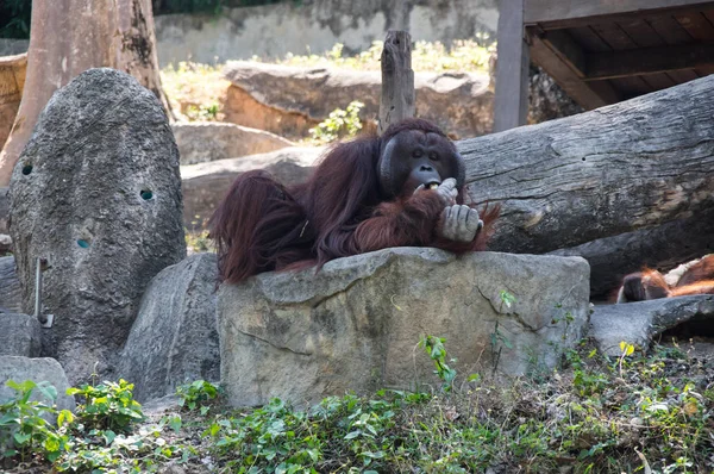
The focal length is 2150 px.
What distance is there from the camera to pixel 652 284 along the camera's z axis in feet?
34.8

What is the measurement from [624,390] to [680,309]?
181 cm

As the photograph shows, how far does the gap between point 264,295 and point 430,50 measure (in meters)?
18.9

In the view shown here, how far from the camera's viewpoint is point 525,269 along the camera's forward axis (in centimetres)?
785

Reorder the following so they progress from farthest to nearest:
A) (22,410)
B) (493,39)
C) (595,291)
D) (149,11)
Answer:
(493,39), (149,11), (595,291), (22,410)

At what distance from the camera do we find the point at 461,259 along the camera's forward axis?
763 cm

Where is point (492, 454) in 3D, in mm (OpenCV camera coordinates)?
(408, 656, 6512)

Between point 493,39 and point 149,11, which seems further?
point 493,39

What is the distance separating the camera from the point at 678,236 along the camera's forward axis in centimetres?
1090

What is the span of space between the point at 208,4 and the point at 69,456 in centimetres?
2373

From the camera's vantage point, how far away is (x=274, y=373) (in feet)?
26.2

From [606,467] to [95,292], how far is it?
13.4ft

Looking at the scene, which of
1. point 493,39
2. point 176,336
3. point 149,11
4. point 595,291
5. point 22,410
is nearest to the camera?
point 22,410

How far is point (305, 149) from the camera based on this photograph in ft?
59.4

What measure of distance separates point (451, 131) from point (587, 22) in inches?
367

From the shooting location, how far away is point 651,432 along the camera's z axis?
6480 millimetres

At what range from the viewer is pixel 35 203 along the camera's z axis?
10.3 metres

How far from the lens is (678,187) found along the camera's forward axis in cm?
952

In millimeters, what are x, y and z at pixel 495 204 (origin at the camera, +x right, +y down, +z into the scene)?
(590, -139, 9172)

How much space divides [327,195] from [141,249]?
1.94 m

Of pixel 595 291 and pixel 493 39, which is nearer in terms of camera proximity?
pixel 595 291

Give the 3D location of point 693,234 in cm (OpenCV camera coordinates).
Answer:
(168, -1, 1076)

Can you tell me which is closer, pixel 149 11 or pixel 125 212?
pixel 125 212
